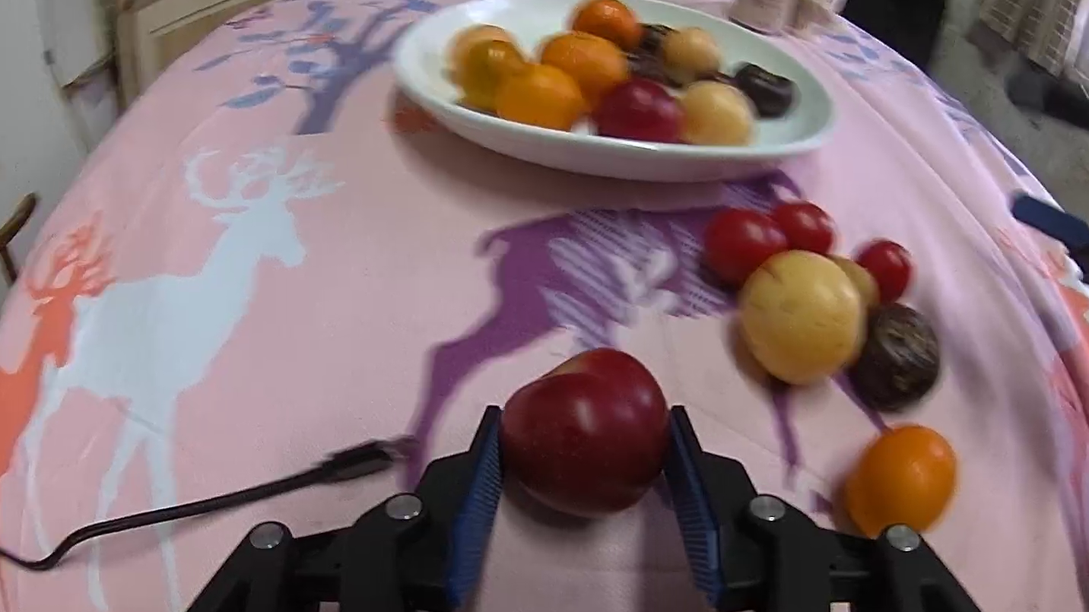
Question: Which object, the pink cloth near (x=287, y=382) or the red apple near (x=587, y=432), has more distance to the camera? Answer in a sentence.
Answer: Comparing how far the pink cloth near (x=287, y=382) and the red apple near (x=587, y=432) are from the camera, the farther is the pink cloth.

Question: Estimate the true distance between the pink cloth near (x=287, y=382) and the red apple near (x=587, y=432). Answer in a sentence.
Answer: As the crow flies, the pink cloth near (x=287, y=382) to the red apple near (x=587, y=432) is 10.2 cm.

Question: Tell me the width of the red apple near (x=587, y=432) in the real world. Answer in a sentence.
Answer: A gripper closing on the red apple near (x=587, y=432) needs an opening of about 3.9 cm.

